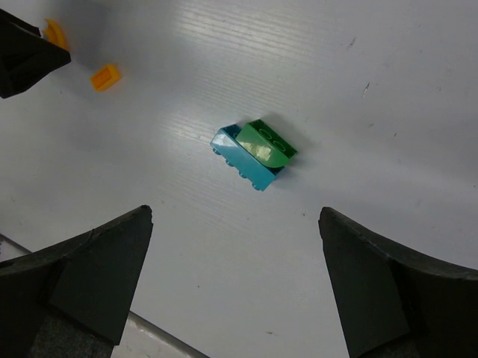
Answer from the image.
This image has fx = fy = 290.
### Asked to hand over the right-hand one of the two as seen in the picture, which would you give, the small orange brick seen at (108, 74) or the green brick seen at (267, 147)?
the green brick

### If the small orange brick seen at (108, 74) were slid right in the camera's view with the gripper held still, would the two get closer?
yes

